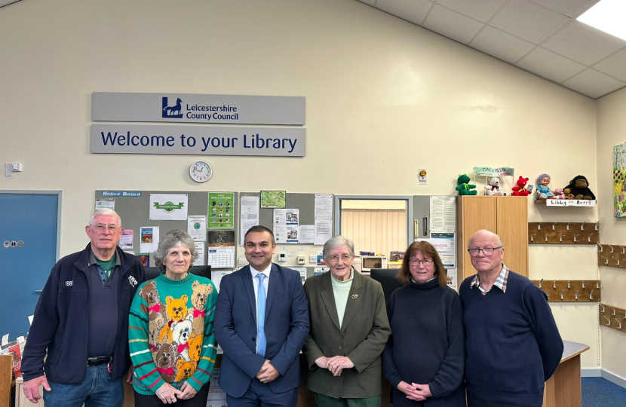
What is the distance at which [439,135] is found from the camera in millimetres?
4812

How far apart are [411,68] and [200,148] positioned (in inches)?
106

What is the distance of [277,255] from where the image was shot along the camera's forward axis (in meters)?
4.66

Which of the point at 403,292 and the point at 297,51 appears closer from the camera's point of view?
the point at 403,292

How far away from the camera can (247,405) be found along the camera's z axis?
2059 mm

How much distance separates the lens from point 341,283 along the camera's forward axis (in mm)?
2262

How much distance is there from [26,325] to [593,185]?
22.2 ft

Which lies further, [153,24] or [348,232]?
[348,232]

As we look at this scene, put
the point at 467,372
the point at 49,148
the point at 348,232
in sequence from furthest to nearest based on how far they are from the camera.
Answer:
the point at 348,232, the point at 49,148, the point at 467,372

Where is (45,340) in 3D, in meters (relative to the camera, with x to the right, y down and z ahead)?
(-1.37, 0.70, 2.06)

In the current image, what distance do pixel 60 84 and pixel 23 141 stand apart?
767 millimetres

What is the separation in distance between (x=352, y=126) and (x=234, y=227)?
1826mm

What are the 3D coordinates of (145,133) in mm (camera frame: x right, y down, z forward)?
(-1920, -811, 4609)

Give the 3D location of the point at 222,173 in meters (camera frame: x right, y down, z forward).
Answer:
(-1.05, -0.35, 4.65)

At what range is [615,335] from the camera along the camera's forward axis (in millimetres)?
4543

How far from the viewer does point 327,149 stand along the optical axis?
473cm

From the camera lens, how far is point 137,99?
15.2 ft

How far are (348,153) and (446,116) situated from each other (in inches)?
50.6

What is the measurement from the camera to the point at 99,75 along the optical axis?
15.2 ft

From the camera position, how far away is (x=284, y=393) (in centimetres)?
208

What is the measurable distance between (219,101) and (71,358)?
10.9 ft

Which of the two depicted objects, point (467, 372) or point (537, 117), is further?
point (537, 117)

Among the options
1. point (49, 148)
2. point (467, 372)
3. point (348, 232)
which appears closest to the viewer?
point (467, 372)
